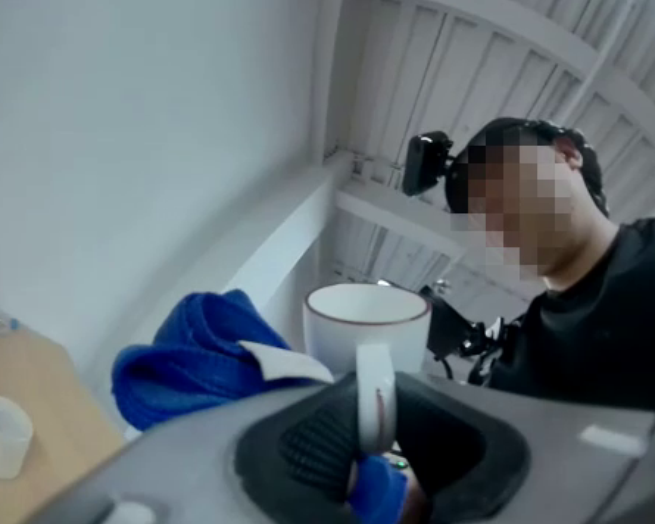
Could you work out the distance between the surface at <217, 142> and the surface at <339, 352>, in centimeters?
111.4
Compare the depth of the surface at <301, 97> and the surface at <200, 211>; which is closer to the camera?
surface at <200, 211>
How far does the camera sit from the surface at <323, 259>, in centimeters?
300.9
